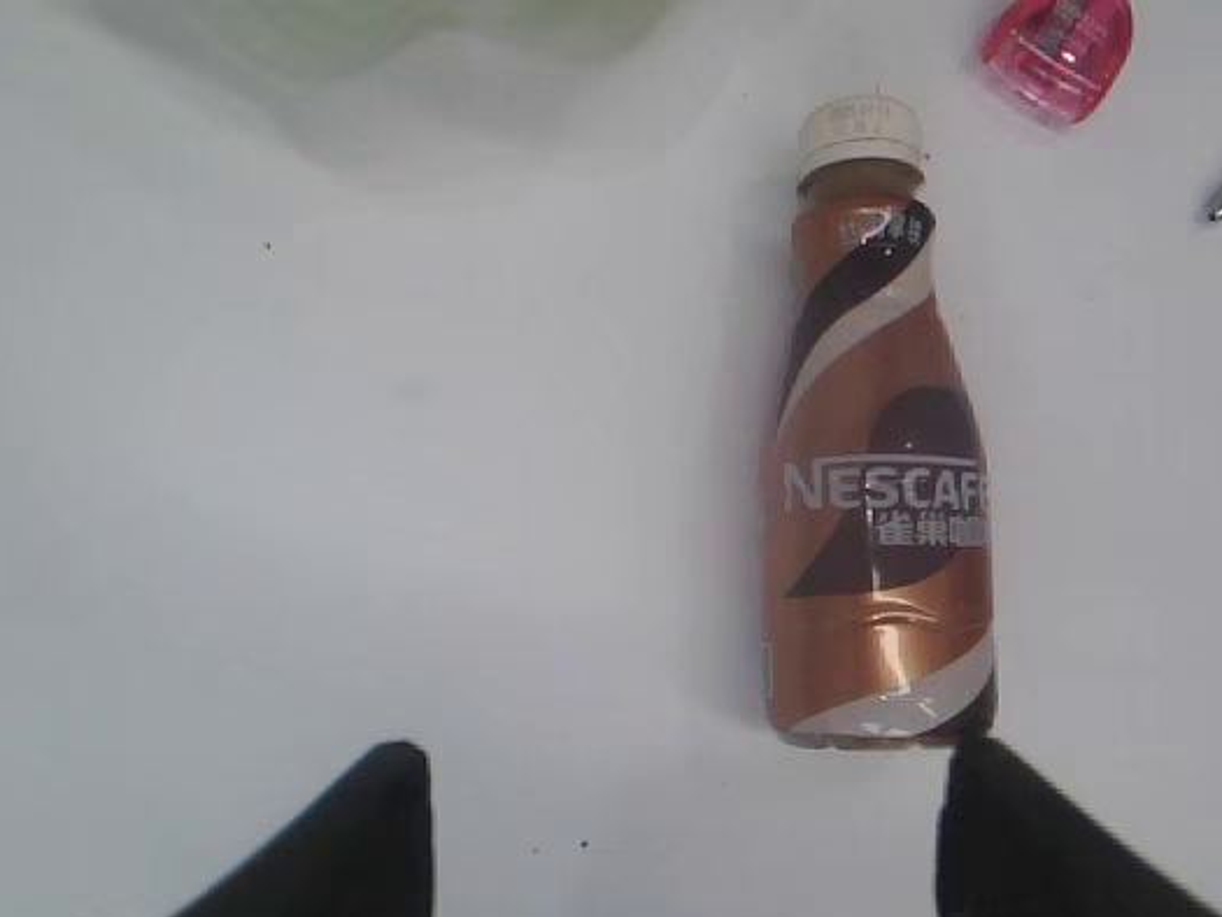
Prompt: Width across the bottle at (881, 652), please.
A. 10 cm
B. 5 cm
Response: B. 5 cm

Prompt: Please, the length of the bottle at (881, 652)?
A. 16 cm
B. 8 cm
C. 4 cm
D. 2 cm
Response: A. 16 cm

